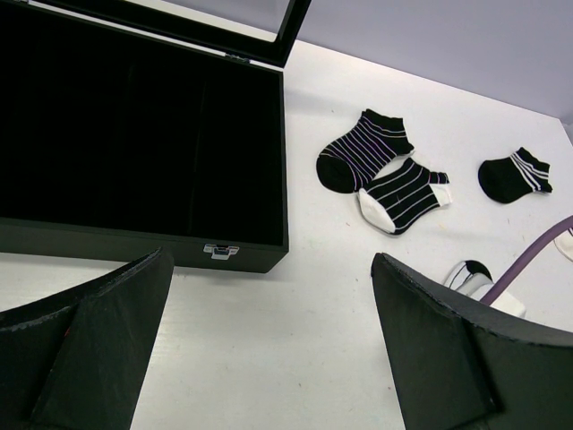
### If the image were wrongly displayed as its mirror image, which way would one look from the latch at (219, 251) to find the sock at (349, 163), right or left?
left

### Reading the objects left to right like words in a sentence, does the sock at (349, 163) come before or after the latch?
after

